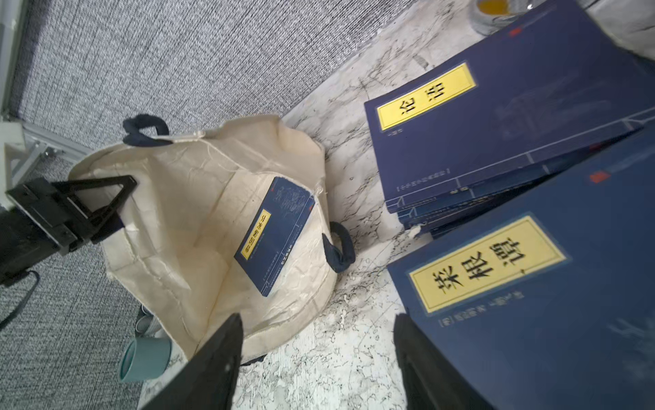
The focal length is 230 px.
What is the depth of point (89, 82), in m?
0.578
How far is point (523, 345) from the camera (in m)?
0.149
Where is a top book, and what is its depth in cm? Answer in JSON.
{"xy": [542, 91], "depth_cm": 19.1}
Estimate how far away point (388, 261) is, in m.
0.289
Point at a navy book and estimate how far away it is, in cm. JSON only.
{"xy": [526, 294], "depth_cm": 15.4}
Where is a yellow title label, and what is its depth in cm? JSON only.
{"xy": [515, 251], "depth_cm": 16.2}
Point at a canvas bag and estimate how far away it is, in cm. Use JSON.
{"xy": [203, 175], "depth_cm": 43.4}
